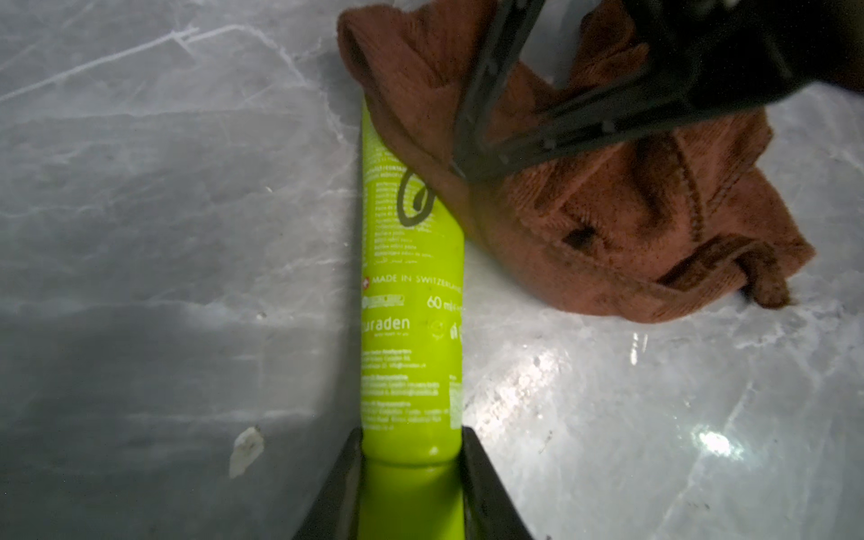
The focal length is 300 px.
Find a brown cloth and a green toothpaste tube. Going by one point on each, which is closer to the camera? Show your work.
Brown cloth: pixel (631, 229), depth ≈ 11.7 cm
Green toothpaste tube: pixel (412, 233), depth ≈ 9.5 cm
Compare the depths: 9.5 < 11.7
Closer: green toothpaste tube
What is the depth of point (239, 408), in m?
0.093
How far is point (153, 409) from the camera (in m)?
0.089
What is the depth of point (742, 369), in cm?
13.3
